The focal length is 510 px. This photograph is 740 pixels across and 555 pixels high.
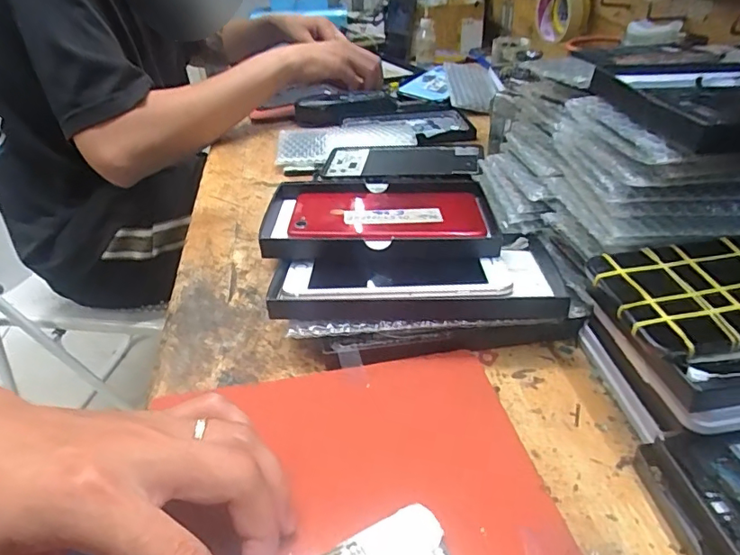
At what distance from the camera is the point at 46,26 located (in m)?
0.548

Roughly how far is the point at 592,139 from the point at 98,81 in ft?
1.733

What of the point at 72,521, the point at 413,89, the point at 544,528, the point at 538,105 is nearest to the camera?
the point at 72,521

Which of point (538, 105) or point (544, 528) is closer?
point (544, 528)

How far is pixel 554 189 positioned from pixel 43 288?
81.0cm

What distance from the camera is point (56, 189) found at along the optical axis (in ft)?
2.258

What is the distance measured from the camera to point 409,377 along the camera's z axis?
12.62 inches

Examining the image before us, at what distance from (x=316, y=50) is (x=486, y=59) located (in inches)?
13.49

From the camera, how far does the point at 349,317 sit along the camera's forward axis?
32.4cm

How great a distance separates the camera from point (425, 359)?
1.087 ft

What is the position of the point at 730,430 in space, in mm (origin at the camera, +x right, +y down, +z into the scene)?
(164, 70, 234)

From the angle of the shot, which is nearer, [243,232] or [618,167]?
[618,167]

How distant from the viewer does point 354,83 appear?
0.712 m

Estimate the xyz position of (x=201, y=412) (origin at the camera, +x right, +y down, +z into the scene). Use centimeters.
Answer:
(-8.0, 6.4, 24.4)

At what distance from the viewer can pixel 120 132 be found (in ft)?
1.957

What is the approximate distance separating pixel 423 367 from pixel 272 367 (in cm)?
9.9

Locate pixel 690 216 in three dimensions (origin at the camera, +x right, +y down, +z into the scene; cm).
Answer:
(18.1, -3.4, 29.0)

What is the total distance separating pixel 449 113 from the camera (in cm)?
69.4

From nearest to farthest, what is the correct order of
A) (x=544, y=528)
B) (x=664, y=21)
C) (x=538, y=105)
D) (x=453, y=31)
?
(x=544, y=528), (x=538, y=105), (x=664, y=21), (x=453, y=31)

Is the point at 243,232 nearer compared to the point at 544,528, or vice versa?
the point at 544,528

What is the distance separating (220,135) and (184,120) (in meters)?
0.046

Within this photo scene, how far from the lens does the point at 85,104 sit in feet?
1.902

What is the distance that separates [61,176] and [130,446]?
1.993 feet
